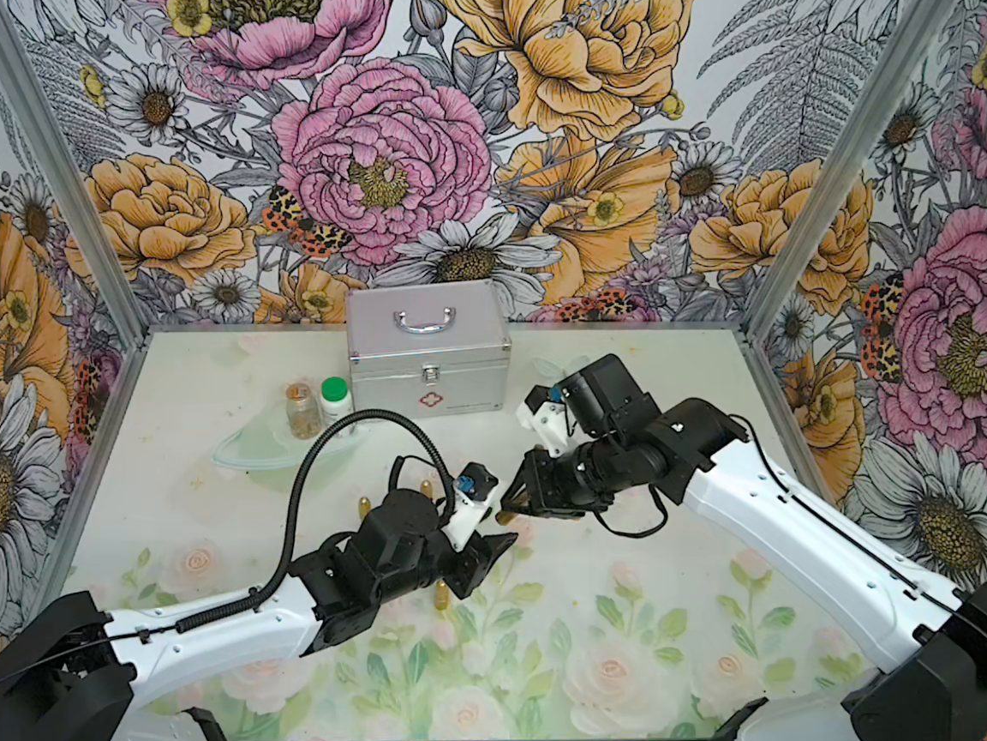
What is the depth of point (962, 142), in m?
0.809
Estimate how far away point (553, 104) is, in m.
0.950
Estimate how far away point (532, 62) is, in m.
0.905
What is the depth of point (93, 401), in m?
1.133
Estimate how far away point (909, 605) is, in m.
0.433
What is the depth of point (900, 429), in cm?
91.2
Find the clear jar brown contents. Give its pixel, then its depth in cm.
(302, 412), 103.8 cm
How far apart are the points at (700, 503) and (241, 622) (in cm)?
38.7
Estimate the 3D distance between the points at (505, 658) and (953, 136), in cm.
87.3
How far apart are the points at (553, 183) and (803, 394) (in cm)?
57.8
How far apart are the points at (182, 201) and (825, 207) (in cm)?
104.5
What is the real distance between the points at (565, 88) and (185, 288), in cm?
74.7
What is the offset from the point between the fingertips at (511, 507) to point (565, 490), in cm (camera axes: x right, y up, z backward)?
4.3, 3.5, 9.7
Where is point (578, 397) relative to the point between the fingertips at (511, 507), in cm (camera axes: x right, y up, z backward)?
4.6, 13.2, 14.1
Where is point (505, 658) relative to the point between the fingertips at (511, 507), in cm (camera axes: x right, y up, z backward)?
0.4, -21.4, -8.4
